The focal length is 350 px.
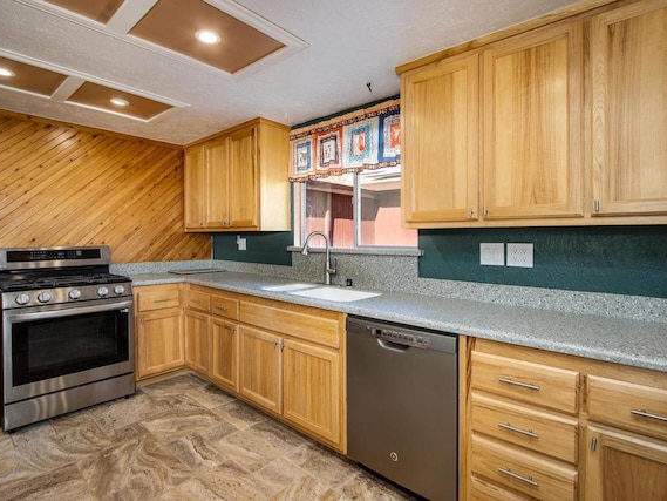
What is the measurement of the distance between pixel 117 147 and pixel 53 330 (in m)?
1.80

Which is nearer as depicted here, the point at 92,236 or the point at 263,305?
the point at 263,305

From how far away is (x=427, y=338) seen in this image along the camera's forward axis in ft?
5.25

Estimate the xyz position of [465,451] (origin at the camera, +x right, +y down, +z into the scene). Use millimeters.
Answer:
(570, 861, 1513)

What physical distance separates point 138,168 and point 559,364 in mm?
3813

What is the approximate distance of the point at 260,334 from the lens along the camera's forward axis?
247cm

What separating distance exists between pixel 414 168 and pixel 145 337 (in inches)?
104

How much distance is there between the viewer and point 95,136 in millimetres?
3314

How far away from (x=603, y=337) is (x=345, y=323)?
3.75ft

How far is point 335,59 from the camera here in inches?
78.6

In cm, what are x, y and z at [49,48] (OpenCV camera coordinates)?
(-152, -108, 193)

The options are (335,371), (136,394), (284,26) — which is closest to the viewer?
(284,26)

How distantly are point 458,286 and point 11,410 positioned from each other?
3.02 m

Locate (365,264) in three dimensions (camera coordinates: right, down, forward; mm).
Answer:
(236, 104, 2607)

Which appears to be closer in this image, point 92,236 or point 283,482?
point 283,482

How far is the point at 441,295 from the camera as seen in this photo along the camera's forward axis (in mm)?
2189

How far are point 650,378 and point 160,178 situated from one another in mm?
4031

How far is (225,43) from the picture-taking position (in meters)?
1.86

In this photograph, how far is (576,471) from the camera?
49.0 inches

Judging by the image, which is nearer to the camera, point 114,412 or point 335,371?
point 335,371

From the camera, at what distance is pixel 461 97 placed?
5.97 ft

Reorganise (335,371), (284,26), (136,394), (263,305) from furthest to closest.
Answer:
1. (136,394)
2. (263,305)
3. (335,371)
4. (284,26)

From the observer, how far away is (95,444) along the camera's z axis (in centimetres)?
226
